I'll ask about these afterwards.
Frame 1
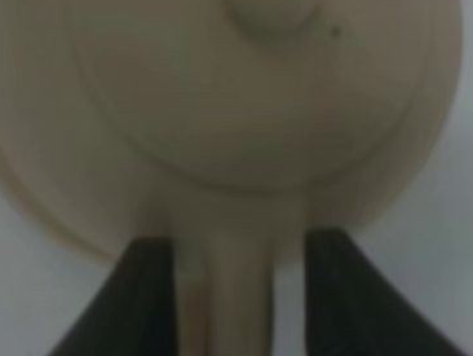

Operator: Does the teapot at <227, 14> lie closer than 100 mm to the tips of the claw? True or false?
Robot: true
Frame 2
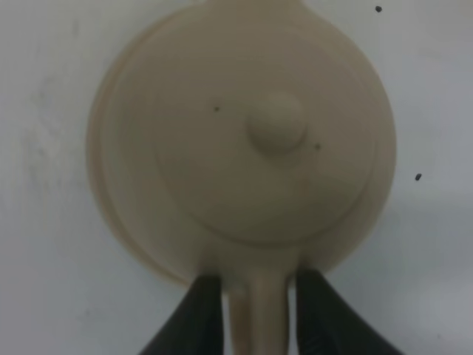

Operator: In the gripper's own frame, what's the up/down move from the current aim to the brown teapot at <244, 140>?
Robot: 23 mm up
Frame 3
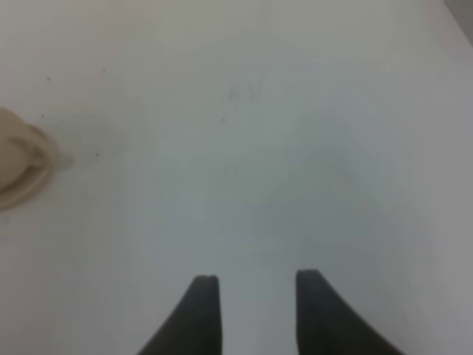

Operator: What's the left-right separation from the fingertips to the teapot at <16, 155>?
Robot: 197 mm to the left
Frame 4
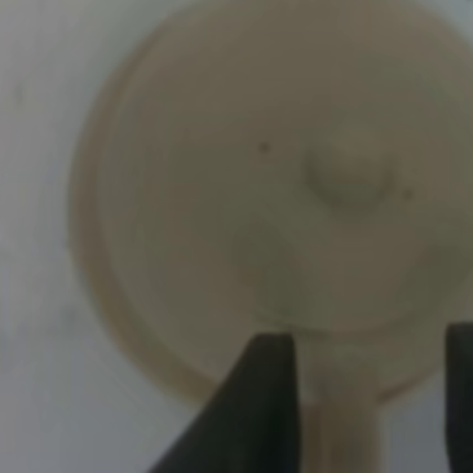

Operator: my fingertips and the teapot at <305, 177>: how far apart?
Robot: 90 mm
